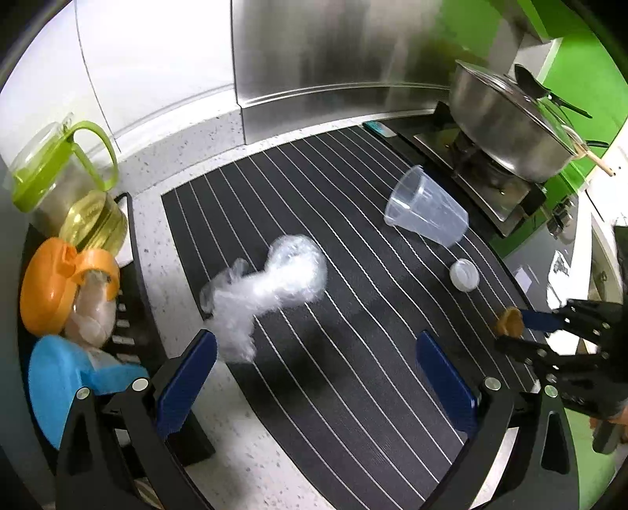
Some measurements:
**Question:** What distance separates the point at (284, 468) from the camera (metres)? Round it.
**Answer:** Seen from the camera, the point at (284, 468) lies at a depth of 0.13 metres.

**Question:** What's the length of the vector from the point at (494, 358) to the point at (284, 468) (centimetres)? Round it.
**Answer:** The point at (494, 358) and the point at (284, 468) are 22 centimetres apart.

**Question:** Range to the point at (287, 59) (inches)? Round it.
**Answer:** From the viewpoint of this photo, the point at (287, 59) is 8 inches away.

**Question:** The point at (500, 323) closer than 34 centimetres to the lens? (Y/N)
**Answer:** Y

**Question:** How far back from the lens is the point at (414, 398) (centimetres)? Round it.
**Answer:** Looking through the camera, the point at (414, 398) is about 17 centimetres away.

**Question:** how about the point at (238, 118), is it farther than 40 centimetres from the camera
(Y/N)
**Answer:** N

